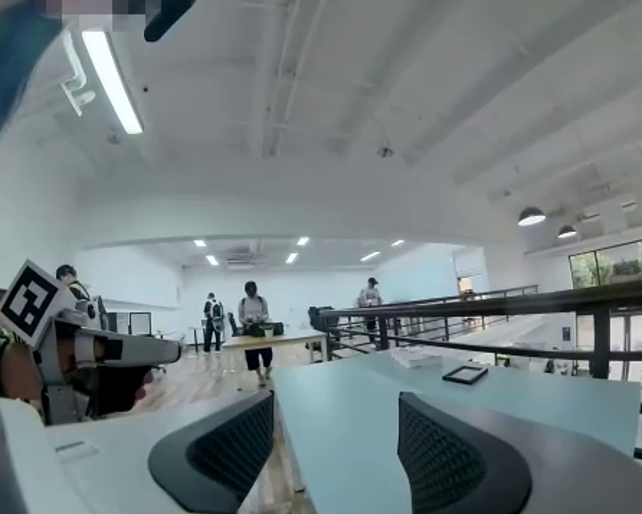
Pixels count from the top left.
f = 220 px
I'm trying to tell which is farther from the camera, point x=235, y=144 or point x=231, y=120.
=> point x=235, y=144
Is point x=268, y=349 more remote from the camera than point x=305, y=386? Answer yes or no.
=> yes
Where along the depth axis is point x=290, y=291, counting from the camera, in metres? Roughly is fine.
=> 5.8
Give the 3D distance separating point x=193, y=130 and point x=272, y=189. I need it in metres. Roughly is fine.
=> 1.3
Distance of point x=193, y=130 from the lens, in metres? Roughly is fine.
=> 2.5
Is the separation between point x=272, y=189 and the camera under 2 m? Answer yes or no.
=> no
Tell me how far it is between point x=305, y=386 and point x=231, y=120. I need it in metres. Roughly is fine.
=> 3.0
